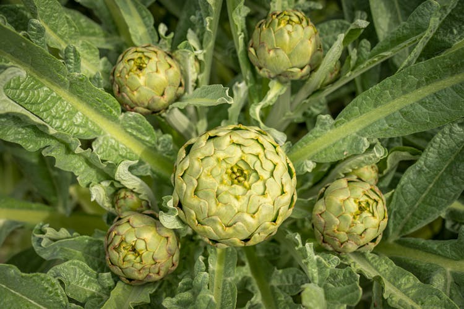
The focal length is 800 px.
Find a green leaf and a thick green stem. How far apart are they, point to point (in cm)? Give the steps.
Green leaf: pixel (68, 246), depth ≈ 76.7 cm
Thick green stem: pixel (279, 110), depth ≈ 83.4 cm
Offset across the image ≈ 24.7 cm
Depth offset = 83.4 − 76.7 = 6.7 cm
Total distance = √(offset across the image² + depth offset²) = √(24.7² + 6.7²) = 25.6 cm
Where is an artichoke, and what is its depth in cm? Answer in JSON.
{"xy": [233, 185], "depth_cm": 69.1}
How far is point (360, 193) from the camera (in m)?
0.736
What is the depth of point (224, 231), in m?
0.690
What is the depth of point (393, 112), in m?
0.754
